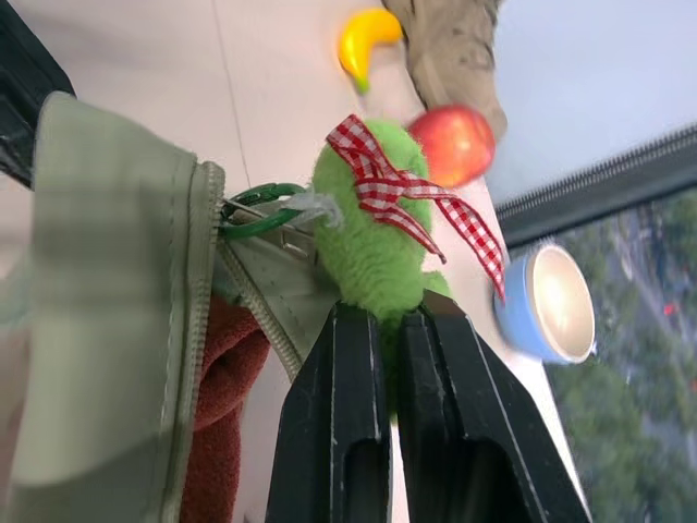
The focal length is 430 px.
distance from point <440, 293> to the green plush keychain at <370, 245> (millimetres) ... 19
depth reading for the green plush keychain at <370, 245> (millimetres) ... 87
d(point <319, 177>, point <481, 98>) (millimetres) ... 442
